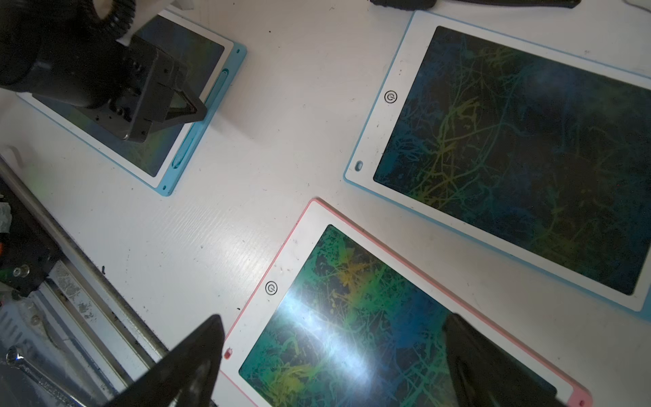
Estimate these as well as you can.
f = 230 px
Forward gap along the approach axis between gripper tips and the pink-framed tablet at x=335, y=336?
0.077 m.

